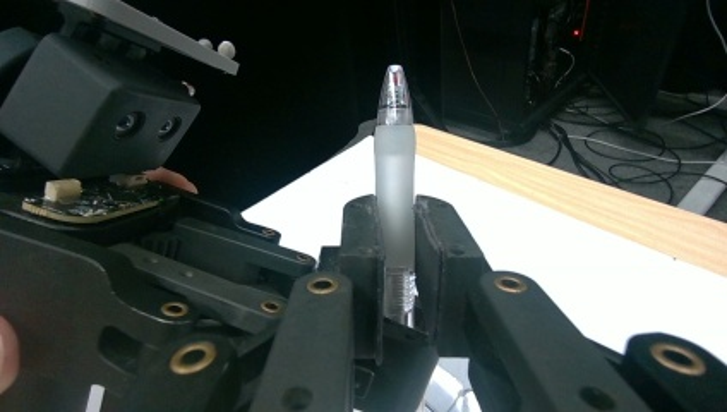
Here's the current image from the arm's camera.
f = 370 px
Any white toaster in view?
no
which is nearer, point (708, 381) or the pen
point (708, 381)
